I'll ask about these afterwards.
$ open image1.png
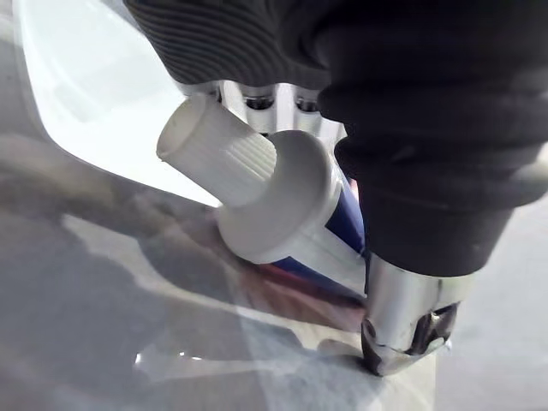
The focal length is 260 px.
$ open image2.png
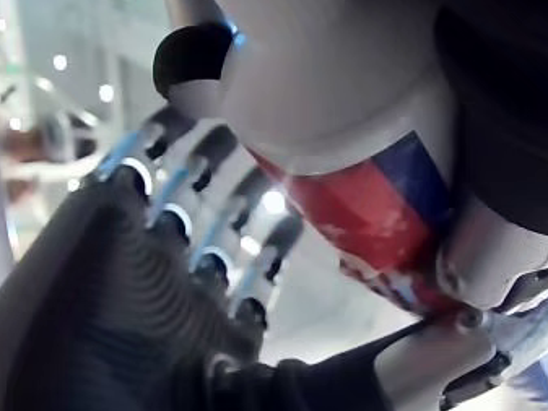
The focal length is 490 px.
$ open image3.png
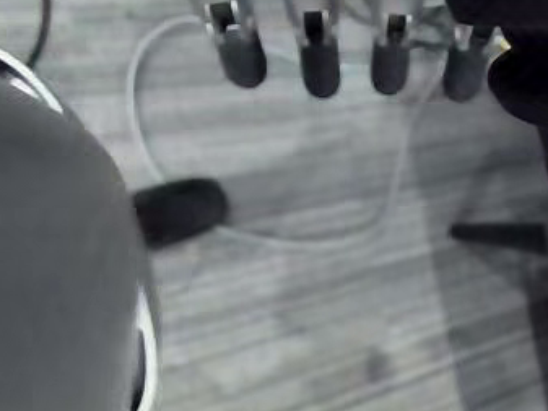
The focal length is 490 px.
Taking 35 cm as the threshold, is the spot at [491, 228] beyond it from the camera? Yes
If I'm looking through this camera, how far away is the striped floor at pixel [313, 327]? Approximately 66.2 cm
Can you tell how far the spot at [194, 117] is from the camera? Approximately 64.2 cm
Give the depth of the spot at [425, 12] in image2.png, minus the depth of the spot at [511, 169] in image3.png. -65.3 cm
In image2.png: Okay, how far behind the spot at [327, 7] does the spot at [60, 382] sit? Approximately 4.6 cm
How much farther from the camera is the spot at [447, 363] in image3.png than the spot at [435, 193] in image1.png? 62.2 cm
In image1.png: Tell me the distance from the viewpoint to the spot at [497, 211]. Approximately 7.7 cm
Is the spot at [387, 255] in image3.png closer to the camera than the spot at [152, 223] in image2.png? No
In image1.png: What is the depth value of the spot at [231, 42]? Approximately 7.8 cm
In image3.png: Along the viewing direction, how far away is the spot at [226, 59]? Approximately 15.0 cm
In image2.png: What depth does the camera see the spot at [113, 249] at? Approximately 13.8 cm
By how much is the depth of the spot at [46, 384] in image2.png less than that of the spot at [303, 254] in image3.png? 54.9 cm
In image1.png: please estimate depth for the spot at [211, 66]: Approximately 8.8 cm
